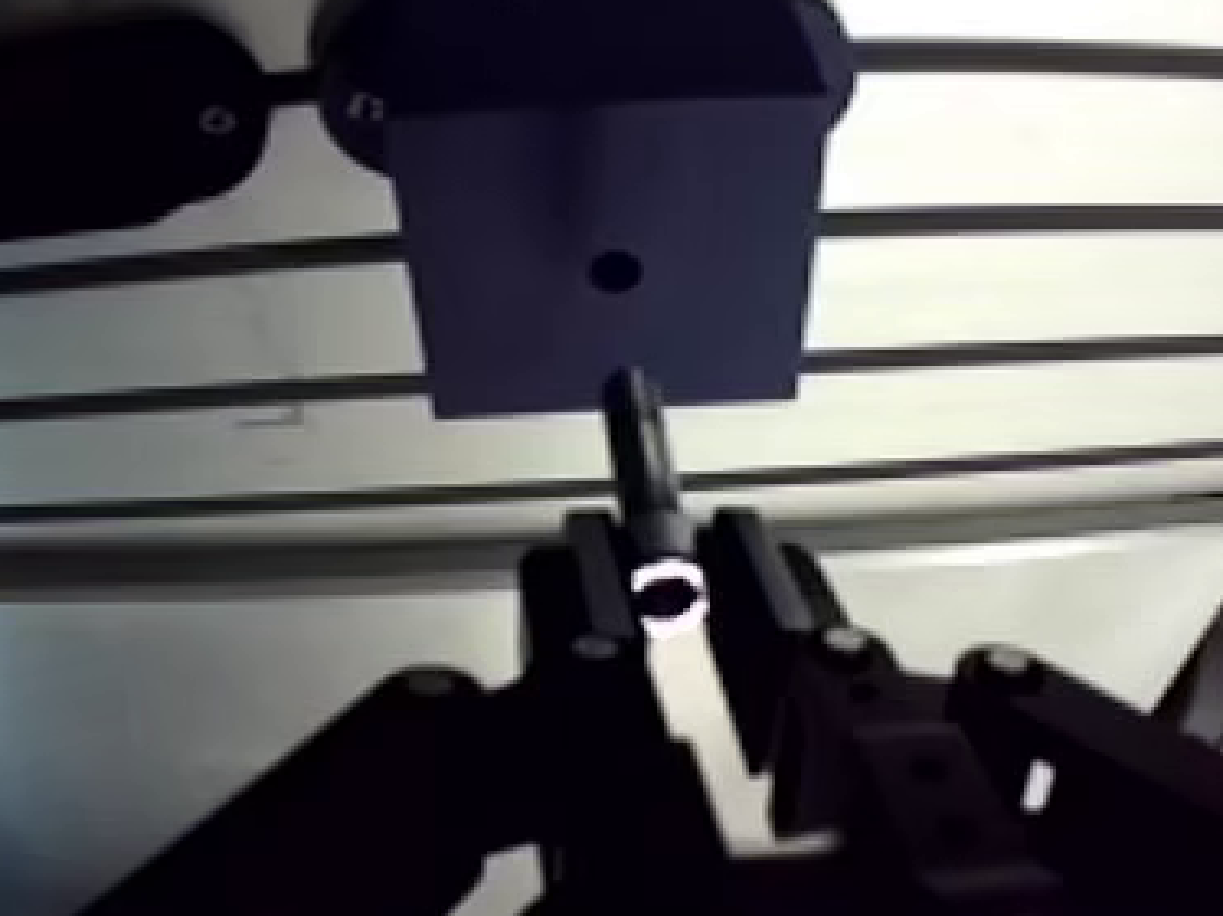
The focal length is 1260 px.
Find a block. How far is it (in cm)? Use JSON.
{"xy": [600, 132], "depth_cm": 20.3}
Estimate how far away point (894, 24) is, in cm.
25.8
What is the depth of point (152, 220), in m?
0.281
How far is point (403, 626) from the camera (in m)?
0.423
